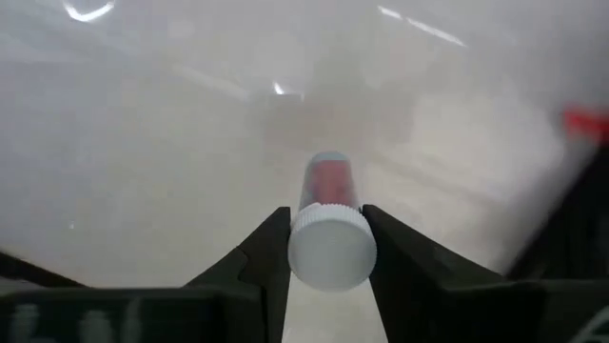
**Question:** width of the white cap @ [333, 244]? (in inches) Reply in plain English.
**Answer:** To fit around the white cap @ [333, 244], the fingers should spread 0.9in.

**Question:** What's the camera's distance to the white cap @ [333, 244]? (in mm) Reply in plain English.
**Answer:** Seen from the camera, the white cap @ [333, 244] lies at a depth of 85mm.

